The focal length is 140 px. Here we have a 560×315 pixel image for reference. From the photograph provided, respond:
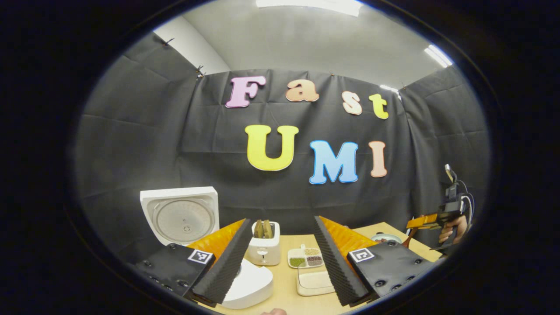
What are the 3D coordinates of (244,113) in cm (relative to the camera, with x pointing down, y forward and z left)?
(-37.6, 93.7, 25.9)

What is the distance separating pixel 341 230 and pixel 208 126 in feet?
3.487

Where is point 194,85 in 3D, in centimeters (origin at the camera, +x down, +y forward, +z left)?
(-76.3, 90.5, 77.9)

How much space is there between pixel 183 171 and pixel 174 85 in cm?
76.4

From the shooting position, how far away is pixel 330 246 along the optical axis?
3.24 inches

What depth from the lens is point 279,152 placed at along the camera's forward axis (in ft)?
3.056

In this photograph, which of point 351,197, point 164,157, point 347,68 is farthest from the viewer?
point 347,68

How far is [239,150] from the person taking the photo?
911 millimetres

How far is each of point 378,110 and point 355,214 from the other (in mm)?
997

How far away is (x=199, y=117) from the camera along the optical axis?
0.910m

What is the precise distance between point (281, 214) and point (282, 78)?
1.182 m

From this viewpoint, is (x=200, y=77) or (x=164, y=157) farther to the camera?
(x=200, y=77)

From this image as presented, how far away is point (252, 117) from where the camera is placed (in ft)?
3.073

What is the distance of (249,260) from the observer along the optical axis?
19.96 inches

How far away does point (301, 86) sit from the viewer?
955 millimetres

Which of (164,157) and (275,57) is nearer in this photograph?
(164,157)

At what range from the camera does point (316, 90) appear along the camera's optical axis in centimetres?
94.7
